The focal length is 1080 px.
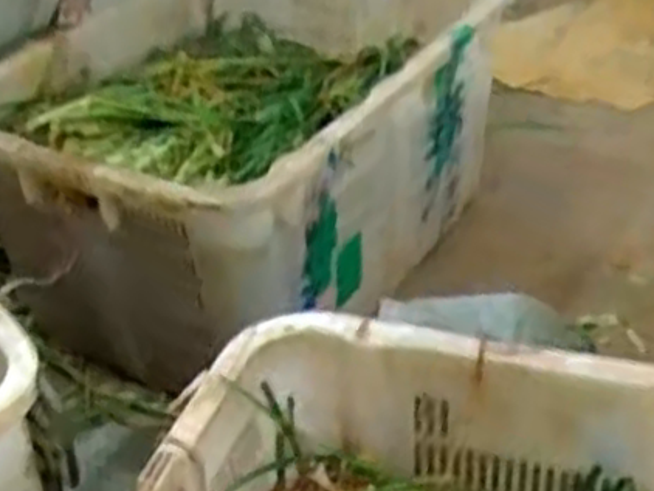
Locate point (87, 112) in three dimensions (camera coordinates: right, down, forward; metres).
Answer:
(-0.288, -0.160, 1.300)

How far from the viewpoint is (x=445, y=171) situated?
152.8 cm

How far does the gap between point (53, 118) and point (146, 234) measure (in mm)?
201

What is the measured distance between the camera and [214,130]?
127.9 centimetres

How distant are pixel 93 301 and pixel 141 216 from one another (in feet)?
0.72

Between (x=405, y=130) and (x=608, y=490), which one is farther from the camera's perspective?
(x=405, y=130)

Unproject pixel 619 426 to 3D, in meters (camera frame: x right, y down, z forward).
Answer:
(0.224, 0.139, 0.834)

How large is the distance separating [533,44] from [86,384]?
1181mm

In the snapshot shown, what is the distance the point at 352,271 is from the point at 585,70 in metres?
0.91

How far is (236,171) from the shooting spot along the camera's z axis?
1198 mm

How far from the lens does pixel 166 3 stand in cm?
165.9

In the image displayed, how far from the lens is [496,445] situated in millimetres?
885

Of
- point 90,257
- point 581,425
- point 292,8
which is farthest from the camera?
point 292,8

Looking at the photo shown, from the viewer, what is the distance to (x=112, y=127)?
4.264 feet

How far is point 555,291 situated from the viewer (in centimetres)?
151.2

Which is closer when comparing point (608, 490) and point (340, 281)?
point (608, 490)

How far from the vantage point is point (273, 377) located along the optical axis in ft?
2.95

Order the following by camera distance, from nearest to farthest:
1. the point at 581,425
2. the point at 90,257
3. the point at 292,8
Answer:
1. the point at 581,425
2. the point at 90,257
3. the point at 292,8

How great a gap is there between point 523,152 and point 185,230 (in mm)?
791

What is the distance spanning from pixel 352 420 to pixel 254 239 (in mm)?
299

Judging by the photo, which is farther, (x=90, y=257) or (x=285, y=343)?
(x=90, y=257)

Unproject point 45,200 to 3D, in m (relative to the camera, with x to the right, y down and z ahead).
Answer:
(-0.335, -0.054, 1.285)

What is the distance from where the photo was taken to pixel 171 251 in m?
1.22
